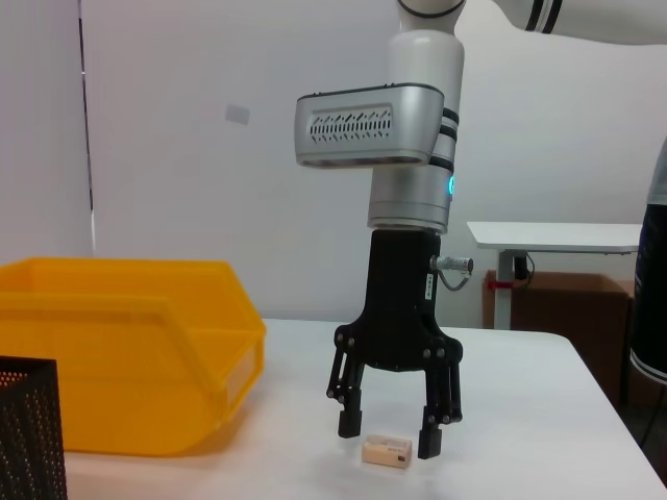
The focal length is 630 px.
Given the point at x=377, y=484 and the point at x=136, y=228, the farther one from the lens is the point at x=136, y=228.
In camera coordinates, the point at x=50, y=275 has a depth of 57.1 centimeters.
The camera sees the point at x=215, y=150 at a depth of 82.5 centimeters.
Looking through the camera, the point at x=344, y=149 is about 37.6 centimeters away.
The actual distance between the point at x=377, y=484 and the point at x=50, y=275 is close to 34.4 centimeters.
